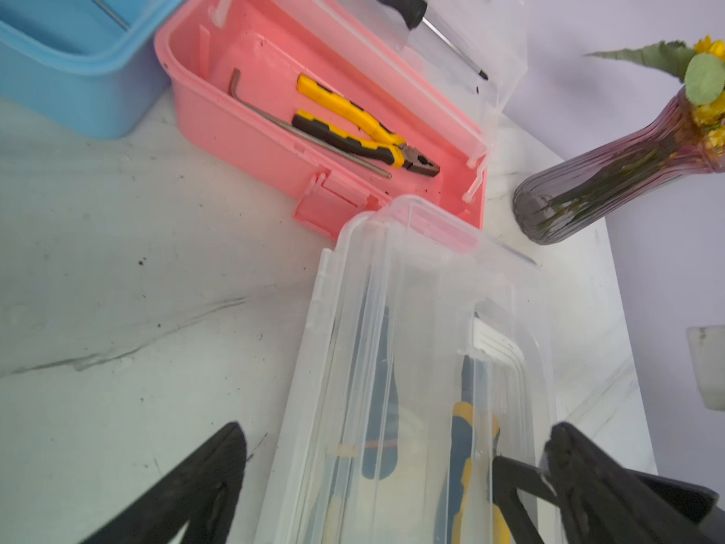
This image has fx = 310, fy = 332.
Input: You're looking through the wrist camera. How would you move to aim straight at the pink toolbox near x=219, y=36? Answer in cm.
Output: 15 cm to the left and 13 cm up
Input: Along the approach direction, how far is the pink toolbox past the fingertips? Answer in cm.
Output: About 24 cm
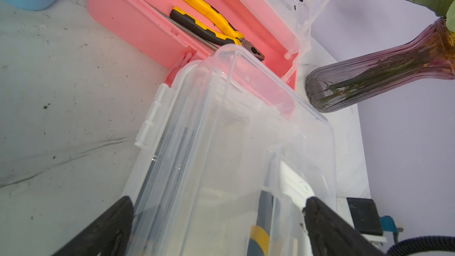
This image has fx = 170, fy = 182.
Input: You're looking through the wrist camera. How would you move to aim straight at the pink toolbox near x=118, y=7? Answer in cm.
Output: 9 cm to the left and 9 cm up
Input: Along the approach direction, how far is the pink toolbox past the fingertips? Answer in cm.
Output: About 11 cm
